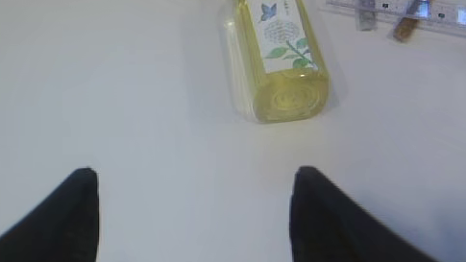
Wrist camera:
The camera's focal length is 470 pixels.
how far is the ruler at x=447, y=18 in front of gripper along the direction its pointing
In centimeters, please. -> The gripper's remaining advance to be level with the ruler at x=447, y=18 is 35 centimeters.
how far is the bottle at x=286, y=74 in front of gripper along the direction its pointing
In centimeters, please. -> The gripper's remaining advance to be level with the bottle at x=286, y=74 is 24 centimeters.
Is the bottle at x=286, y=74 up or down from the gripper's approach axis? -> In the gripper frame, the vertical direction toward the bottle at x=286, y=74 is down.
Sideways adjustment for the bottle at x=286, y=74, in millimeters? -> The TCP must translate sideways to align with the bottle at x=286, y=74, by 75 millimeters to the right.
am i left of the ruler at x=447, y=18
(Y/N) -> Y
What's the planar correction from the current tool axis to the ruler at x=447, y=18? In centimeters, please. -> The sideways and vertical offset from the gripper's axis to the ruler at x=447, y=18 is 25 centimeters to the right and 4 centimeters down.
